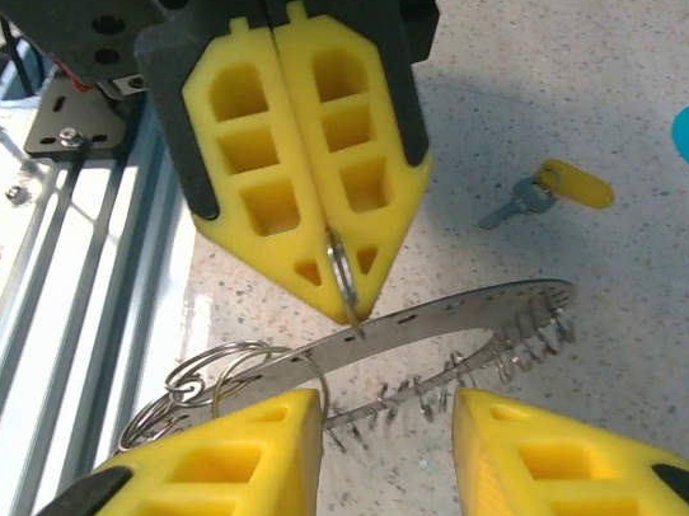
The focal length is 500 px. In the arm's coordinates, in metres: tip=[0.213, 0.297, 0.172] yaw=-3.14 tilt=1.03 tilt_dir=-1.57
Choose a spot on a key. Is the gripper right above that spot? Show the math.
Key: pixel (547, 197)
Going straight down, the gripper lands at: (384, 492)
Offset right in the picture ≈ 0.103 m
Offset up in the picture ≈ 0.165 m
Picture right, in the arm's axes = (cos(yaw), sin(yaw)) = (cos(-3.14), sin(-3.14)) = (-1.000, -0.002)
Picture up, in the arm's axes = (-sin(yaw), cos(yaw)) = (0.002, -1.000)
Move = offset right × picture right + offset up × picture up = 0.103 × (-1.000, -0.002) + 0.165 × (0.002, -1.000) = (-0.103, -0.165) m
New position = tip + move = (0.213, 0.297) + (-0.103, -0.165) = (0.110, 0.132) m
Length of the move = √((-0.103)² + (-0.165)²) = 0.195 m
Lined up (within 0.02 m)? 0.195 ≥ 0.02, so no
